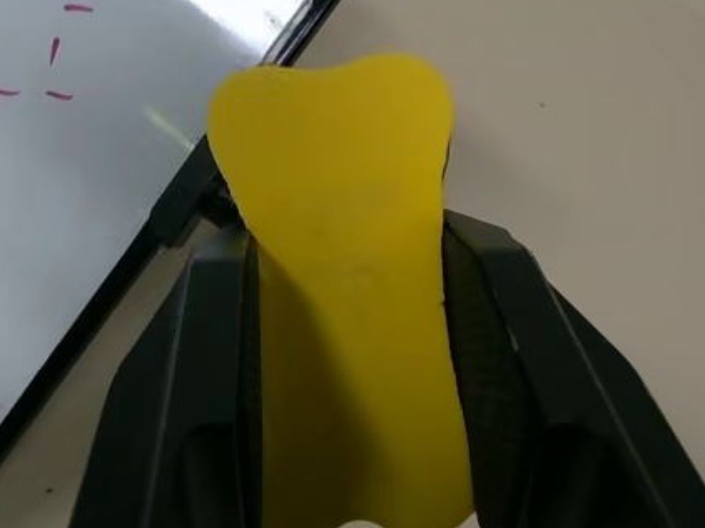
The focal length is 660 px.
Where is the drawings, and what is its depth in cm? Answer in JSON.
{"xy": [55, 47], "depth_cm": 15.9}
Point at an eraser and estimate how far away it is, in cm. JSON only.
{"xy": [343, 268], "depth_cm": 8.9}
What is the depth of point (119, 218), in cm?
15.3
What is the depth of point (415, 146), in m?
0.094
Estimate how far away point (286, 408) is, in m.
0.090
